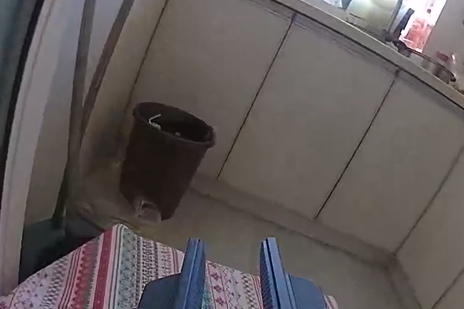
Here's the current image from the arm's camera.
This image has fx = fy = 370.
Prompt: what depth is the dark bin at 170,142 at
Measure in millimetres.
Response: Its depth is about 997 millimetres.

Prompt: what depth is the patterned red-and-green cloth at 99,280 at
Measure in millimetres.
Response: Its depth is about 491 millimetres.

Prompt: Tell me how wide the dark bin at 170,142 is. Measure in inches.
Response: It measures about 8.3 inches.

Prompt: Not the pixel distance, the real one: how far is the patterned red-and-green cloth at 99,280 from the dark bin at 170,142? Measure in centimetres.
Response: Estimated: 55.3 centimetres.

